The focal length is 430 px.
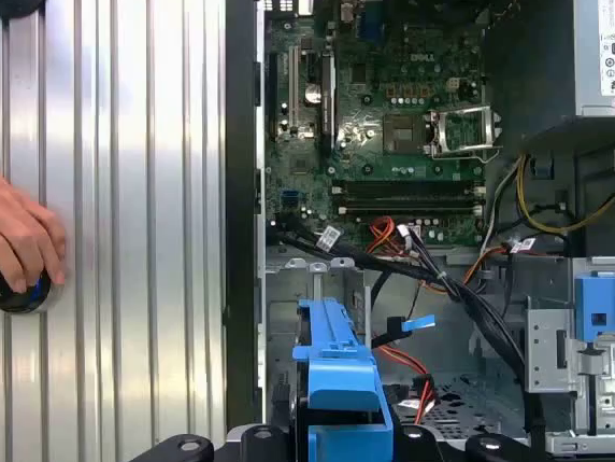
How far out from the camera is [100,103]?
1.538 ft

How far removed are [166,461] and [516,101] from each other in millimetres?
425

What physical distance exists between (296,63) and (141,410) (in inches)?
16.12

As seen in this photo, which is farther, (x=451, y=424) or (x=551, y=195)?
(x=551, y=195)

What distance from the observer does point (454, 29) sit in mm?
466

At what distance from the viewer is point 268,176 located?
1.483ft

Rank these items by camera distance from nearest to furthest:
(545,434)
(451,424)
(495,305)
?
1. (545,434)
2. (451,424)
3. (495,305)

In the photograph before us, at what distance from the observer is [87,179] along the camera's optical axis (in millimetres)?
465

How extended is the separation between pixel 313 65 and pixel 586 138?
0.271 meters

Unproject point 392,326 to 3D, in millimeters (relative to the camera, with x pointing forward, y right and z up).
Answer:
(298, 60, -67)

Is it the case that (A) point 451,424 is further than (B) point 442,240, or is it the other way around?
(B) point 442,240

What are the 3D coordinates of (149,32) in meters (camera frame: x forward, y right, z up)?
(0.476, -0.176, 0.221)

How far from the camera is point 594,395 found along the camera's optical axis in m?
0.311

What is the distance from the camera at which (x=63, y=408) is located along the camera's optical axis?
0.457m

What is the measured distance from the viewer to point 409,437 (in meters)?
0.110

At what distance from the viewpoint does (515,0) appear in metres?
0.408

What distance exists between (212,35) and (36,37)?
0.197 metres

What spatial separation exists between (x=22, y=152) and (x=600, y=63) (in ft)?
1.826

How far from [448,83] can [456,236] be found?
6.36 inches

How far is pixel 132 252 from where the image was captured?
466 mm

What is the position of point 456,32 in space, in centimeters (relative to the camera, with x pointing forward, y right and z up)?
(46.6, 16.1, 21.4)

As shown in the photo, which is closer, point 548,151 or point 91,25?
point 548,151

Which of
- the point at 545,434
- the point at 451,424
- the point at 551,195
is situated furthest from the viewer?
the point at 551,195
